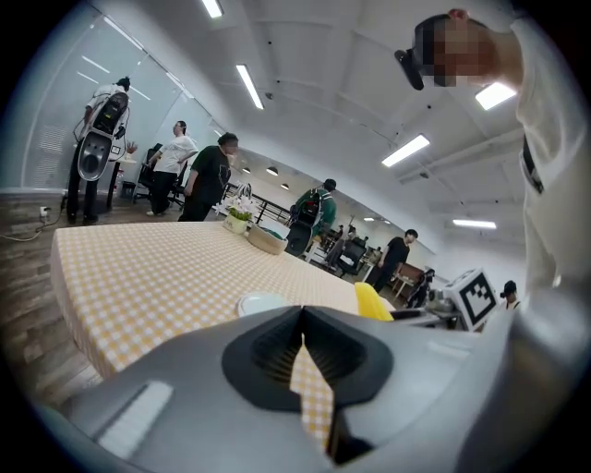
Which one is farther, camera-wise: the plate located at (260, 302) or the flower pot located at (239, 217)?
I'd go with the flower pot.
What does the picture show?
A gripper's fisheye view of a table with a checkered cloth, flowers and a few items on it, in a large bright room where several people are standing.
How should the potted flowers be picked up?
Gently, by the pot, keeping it upright.
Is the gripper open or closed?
The gripper looks nearly closed, with its finger tips together and a gap behind them.
